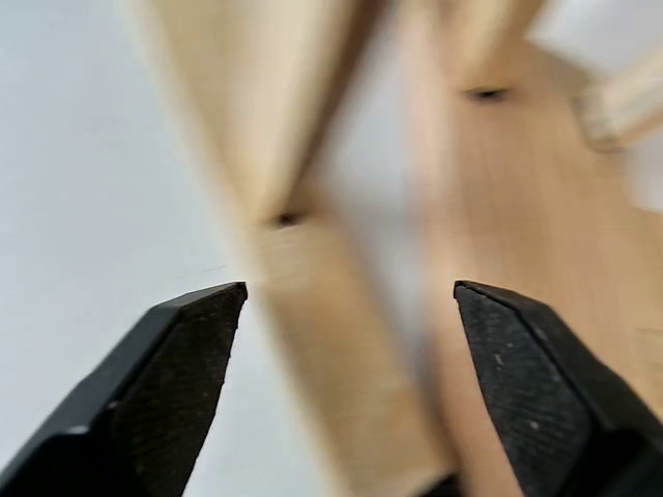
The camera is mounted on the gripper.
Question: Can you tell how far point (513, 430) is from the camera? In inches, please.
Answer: 2.6 inches

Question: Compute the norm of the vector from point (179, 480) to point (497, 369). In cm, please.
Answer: 7.4 centimeters

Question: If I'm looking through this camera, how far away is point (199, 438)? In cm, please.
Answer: 7.3 centimeters

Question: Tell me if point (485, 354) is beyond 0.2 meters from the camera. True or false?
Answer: false

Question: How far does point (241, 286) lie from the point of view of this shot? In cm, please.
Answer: 9.2 centimeters

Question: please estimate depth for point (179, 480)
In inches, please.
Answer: 2.6 inches

